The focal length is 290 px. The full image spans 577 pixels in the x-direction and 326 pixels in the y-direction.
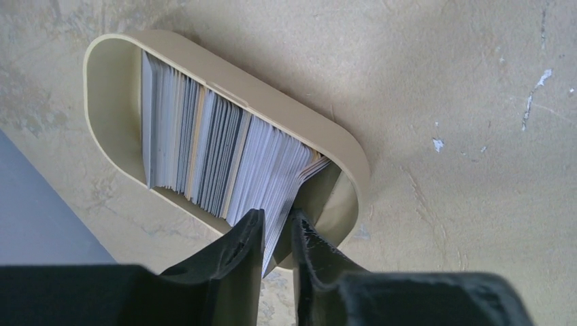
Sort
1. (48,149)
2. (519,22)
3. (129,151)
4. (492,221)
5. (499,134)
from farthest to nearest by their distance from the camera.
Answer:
(48,149) > (129,151) > (492,221) > (499,134) > (519,22)

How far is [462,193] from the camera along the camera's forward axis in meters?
0.17

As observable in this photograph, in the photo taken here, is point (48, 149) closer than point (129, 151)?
No

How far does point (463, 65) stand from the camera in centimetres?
14.3

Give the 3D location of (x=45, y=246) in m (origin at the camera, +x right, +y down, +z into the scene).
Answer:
(-0.313, 0.102, 0.366)

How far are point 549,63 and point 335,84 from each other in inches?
3.91

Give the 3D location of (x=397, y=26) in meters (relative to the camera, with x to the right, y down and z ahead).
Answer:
(0.052, -0.070, 0.145)

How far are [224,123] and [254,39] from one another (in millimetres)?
58

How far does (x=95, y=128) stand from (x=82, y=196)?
19.7 centimetres

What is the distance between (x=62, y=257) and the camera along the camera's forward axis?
0.38m

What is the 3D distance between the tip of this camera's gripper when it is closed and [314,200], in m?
0.03

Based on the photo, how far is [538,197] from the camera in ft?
0.52

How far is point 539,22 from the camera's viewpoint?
0.412ft

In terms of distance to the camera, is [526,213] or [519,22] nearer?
[519,22]

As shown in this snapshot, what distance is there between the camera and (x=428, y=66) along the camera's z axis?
14.8cm

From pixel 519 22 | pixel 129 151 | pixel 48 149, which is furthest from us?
pixel 48 149

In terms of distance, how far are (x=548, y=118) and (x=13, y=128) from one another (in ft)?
1.53

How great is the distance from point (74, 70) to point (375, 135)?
0.817 ft

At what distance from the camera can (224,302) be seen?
60 millimetres

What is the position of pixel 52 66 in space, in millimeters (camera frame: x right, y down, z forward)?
(-208, -85, 249)

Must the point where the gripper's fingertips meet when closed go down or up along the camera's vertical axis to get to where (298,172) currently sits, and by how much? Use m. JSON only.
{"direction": "up", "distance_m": 0.021}

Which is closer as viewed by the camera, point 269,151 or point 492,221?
point 269,151

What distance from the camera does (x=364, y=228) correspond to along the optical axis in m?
0.21

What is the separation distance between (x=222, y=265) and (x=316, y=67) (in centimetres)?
12.8

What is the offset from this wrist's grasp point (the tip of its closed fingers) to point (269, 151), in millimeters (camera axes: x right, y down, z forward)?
(-5, -33, 6)

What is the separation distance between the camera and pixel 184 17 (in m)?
0.18

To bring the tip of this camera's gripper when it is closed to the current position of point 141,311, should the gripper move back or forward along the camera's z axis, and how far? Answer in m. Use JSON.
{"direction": "back", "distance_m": 0.114}
